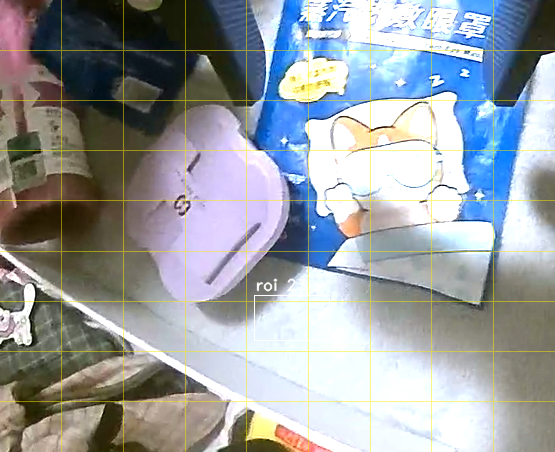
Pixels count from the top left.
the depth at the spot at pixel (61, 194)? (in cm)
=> Approximately 19.4 centimeters.
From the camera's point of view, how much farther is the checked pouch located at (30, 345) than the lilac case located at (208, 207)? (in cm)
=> Approximately 2.8 centimeters.
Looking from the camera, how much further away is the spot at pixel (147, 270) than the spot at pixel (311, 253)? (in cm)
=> Approximately 3.3 centimeters.
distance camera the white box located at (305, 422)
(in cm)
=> Approximately 14.7 centimeters.
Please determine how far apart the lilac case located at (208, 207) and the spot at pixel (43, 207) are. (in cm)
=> Approximately 7.8 centimeters.
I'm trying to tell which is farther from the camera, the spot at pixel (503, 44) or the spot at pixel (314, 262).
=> The spot at pixel (314, 262).
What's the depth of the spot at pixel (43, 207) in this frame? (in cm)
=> Approximately 19.2 centimeters.
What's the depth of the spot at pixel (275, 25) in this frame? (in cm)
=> Approximately 18.4 centimeters.
